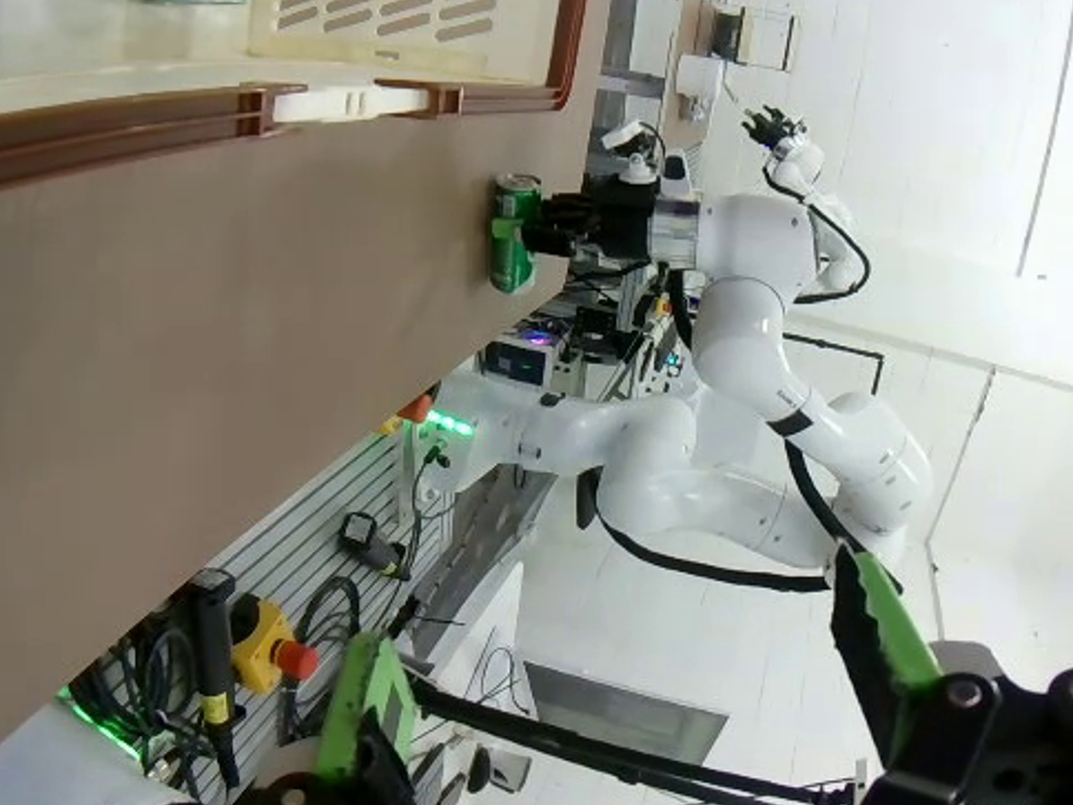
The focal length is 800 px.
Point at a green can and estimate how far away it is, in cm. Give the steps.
Position in the image: (517, 191)
Endpoints: (508, 292), (519, 172)
Size in pixels = √((519 - 508)² + (292 - 172)²) = 121 px
True size ≈ 13.9 cm
Depth = focal length · true size / size in pixels = 800 · 13.9 / 121 = 91.9 cm
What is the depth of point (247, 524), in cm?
56.7
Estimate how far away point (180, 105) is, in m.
0.157
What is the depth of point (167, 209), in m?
0.403
